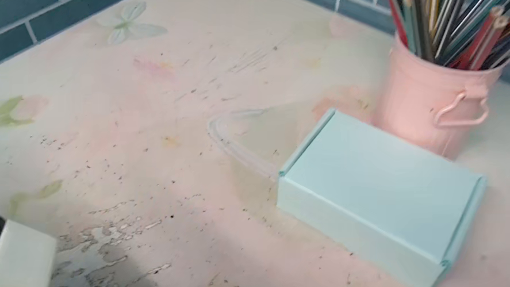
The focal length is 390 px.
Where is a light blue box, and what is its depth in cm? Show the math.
Location: (381, 194)
Endpoints: (352, 251), (402, 140)
Size in the image = √((402 - 352)² + (251 - 140)²) = 122 px
Actual size ≈ 11.1 cm
Depth = focal length · actual size / size in the image = 390 · 11.1 / 122 = 35.5 cm
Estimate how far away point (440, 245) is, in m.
0.30
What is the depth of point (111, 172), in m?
0.41
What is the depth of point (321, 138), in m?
0.38
